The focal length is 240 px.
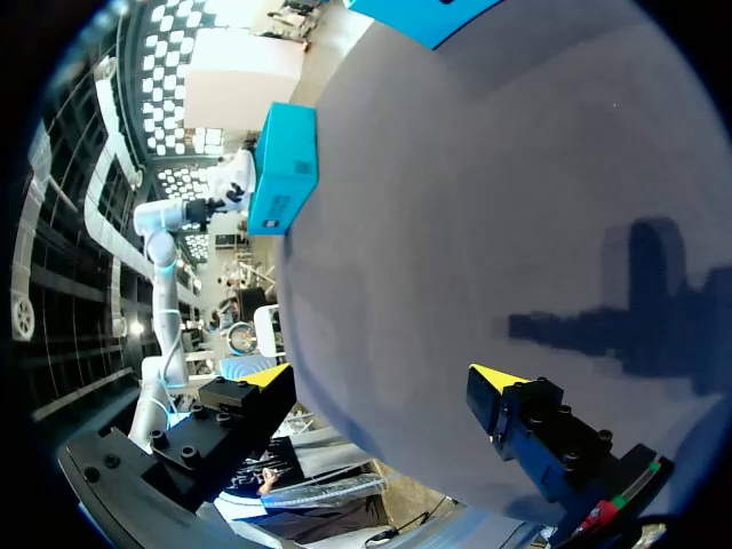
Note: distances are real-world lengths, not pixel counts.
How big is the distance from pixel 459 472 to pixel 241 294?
2.930m

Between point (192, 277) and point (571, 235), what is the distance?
8460 mm

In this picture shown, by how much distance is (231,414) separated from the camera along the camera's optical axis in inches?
2.41

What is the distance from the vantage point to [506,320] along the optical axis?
0.199 metres

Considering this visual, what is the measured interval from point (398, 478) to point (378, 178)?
229.0 cm

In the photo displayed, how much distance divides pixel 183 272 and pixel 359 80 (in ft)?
27.152

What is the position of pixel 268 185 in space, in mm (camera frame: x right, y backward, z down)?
(-277, -508, -232)

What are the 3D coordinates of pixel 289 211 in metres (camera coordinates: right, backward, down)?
(-0.272, -0.656, -0.208)

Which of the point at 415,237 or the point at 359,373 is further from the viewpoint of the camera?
the point at 359,373

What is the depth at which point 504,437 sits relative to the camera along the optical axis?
6.6 cm

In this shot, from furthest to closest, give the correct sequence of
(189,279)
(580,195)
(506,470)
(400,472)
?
1. (189,279)
2. (400,472)
3. (506,470)
4. (580,195)

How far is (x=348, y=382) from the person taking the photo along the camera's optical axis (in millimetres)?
467

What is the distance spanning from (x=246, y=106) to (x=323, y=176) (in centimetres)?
557.4

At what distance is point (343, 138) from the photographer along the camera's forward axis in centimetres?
43.4

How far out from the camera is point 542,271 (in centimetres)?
16.8

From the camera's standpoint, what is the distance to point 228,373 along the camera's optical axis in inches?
98.53

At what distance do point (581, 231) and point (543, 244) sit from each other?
37mm

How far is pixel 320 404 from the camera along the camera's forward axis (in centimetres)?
63.1

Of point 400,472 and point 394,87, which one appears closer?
point 394,87

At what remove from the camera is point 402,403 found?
0.328 metres

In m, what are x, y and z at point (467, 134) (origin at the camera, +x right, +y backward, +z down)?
(0.092, -0.213, -0.159)

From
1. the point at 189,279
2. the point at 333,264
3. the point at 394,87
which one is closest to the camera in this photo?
the point at 394,87

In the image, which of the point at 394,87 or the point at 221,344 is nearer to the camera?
the point at 394,87
